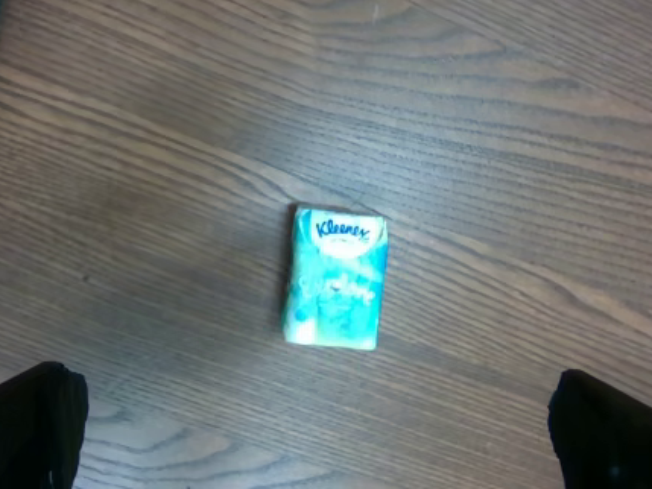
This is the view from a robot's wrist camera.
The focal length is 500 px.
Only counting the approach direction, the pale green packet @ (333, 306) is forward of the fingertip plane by 5.9 inches.
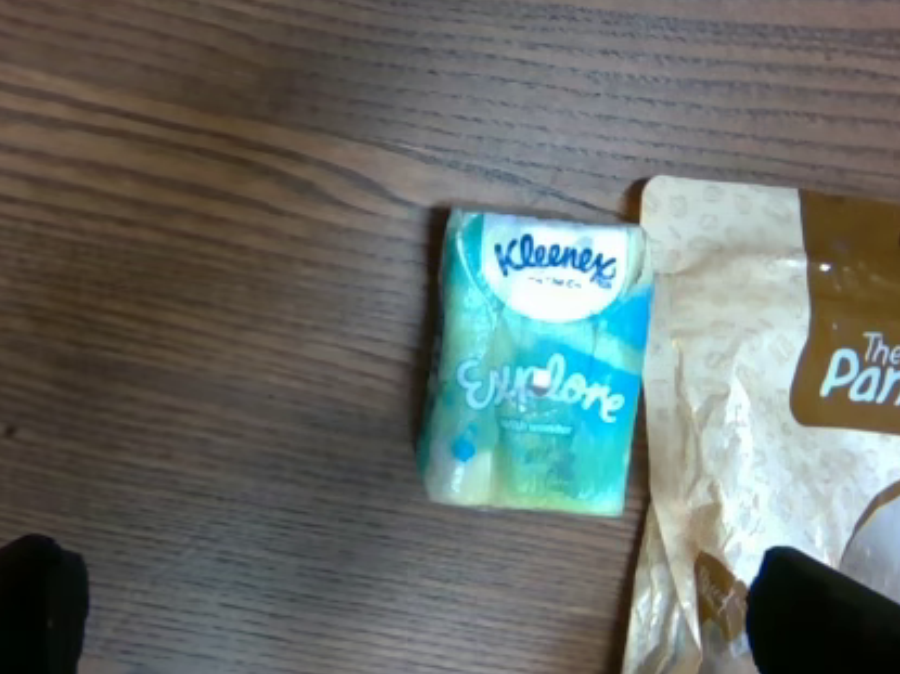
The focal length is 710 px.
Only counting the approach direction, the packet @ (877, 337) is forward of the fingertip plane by 3.7 inches.
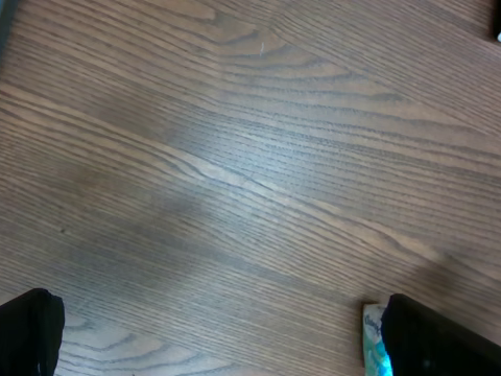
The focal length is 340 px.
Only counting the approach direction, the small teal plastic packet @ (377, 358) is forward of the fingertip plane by 5.0 inches.
